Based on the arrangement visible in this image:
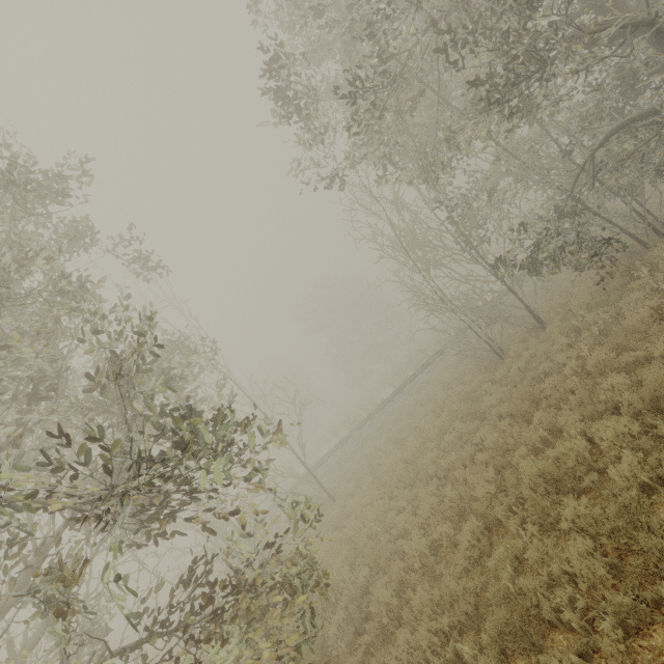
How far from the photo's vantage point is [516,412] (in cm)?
873

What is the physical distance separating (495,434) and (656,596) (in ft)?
17.0

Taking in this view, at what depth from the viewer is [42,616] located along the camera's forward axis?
3.63 m

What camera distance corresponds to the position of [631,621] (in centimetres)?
360

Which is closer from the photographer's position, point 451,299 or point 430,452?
point 430,452

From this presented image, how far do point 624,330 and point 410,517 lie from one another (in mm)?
7335

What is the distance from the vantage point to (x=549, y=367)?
32.7 feet

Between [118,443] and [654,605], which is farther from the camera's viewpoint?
[654,605]

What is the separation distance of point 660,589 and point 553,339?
9019 millimetres

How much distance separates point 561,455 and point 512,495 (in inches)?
48.5

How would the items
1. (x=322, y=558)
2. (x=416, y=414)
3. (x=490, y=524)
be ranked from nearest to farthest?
(x=490, y=524), (x=322, y=558), (x=416, y=414)

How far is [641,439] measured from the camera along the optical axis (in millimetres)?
5230

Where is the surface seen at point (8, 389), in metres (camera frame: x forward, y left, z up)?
(6.63, 6.46, -1.15)

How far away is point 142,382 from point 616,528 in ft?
23.7

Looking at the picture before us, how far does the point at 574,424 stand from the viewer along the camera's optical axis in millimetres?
6883

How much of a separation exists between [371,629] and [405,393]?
1724cm

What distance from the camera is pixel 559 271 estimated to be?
10.5 m

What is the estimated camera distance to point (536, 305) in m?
16.4

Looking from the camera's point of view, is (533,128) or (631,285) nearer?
(631,285)

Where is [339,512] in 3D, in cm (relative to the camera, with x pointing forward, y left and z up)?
(1345, -32, -729)

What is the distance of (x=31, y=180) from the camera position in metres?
5.74

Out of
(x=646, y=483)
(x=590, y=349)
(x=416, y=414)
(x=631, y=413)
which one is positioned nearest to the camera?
(x=646, y=483)
